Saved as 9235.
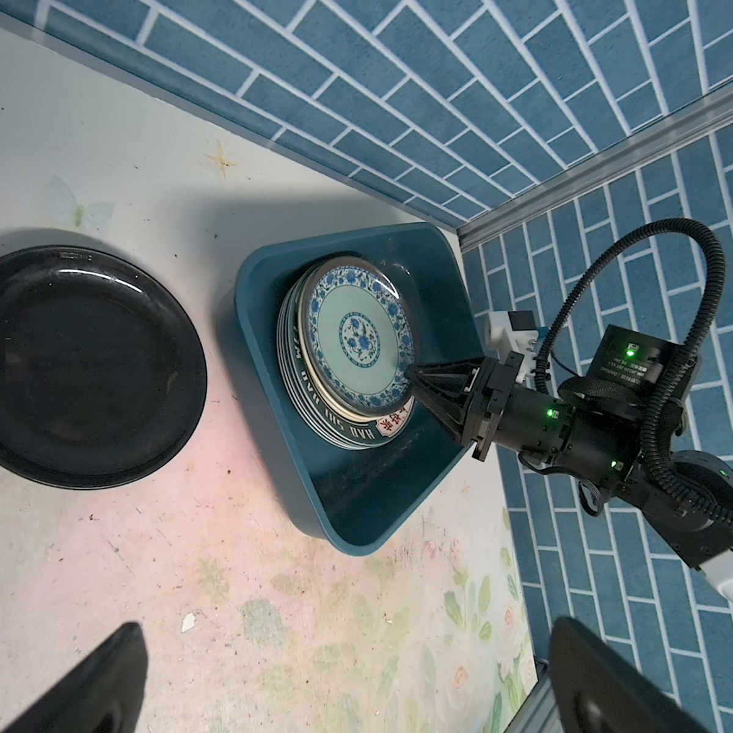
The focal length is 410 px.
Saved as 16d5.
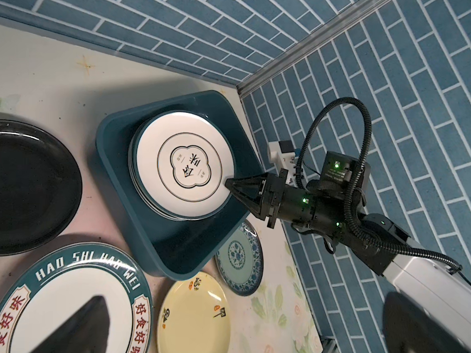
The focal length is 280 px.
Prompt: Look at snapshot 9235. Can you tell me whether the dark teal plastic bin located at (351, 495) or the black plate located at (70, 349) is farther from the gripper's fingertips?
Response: the dark teal plastic bin

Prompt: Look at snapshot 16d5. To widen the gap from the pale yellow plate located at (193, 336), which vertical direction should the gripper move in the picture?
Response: up

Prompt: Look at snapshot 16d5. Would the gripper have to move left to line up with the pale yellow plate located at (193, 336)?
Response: yes

